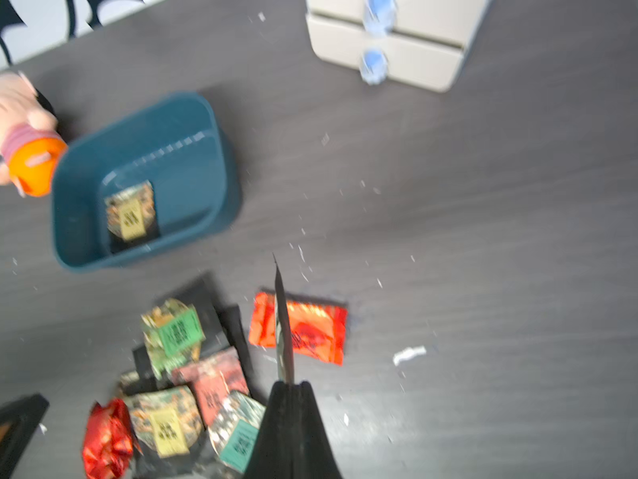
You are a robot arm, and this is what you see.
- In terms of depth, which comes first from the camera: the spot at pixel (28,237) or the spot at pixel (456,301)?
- The spot at pixel (456,301)
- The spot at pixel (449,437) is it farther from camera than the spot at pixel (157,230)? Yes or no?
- No
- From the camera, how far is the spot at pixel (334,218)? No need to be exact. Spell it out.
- Thirty-two centimetres
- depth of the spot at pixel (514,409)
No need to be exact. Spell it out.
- Twenty-six centimetres
